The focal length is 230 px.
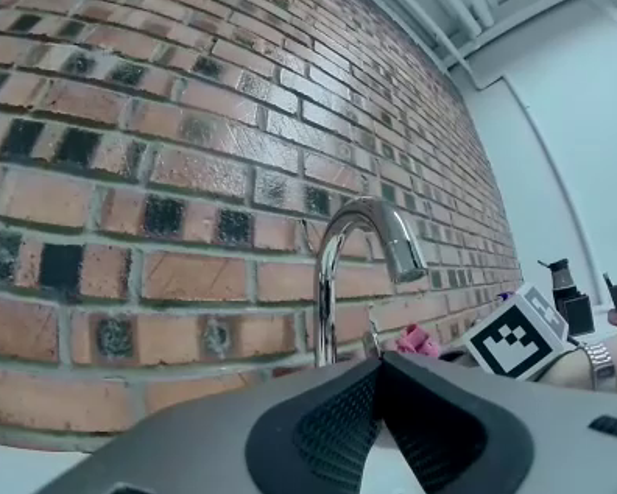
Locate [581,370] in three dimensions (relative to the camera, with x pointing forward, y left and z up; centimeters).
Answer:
(10.2, -22.8, -11.7)

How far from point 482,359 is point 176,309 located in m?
0.290

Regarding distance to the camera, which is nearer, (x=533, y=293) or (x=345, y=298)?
(x=533, y=293)

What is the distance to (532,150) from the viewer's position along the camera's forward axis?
3.091 ft

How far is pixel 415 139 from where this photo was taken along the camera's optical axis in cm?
61.5

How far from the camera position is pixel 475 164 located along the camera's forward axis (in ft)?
3.181

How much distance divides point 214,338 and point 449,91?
1.732 metres

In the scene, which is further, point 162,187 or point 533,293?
point 162,187

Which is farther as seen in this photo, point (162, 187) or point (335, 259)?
point (162, 187)

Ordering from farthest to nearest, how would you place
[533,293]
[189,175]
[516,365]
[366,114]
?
[366,114]
[189,175]
[533,293]
[516,365]

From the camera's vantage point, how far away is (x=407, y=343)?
0.780 feet

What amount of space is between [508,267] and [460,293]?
2.089 feet

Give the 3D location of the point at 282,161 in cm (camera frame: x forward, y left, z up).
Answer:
(34.6, 4.1, 12.6)

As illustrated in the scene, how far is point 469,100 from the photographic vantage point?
4.393ft

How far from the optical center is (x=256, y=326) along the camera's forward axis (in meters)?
0.270

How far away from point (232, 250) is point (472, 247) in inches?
28.76

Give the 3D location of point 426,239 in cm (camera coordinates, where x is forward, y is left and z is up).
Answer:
(50.1, -27.3, 1.8)

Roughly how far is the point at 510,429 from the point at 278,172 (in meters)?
0.352

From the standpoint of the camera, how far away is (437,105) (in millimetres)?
866

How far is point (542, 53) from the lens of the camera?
2.576 feet

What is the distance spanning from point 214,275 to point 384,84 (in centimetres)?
70.5

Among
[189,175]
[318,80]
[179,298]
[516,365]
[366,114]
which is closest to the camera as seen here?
[516,365]

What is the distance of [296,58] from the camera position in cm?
42.4
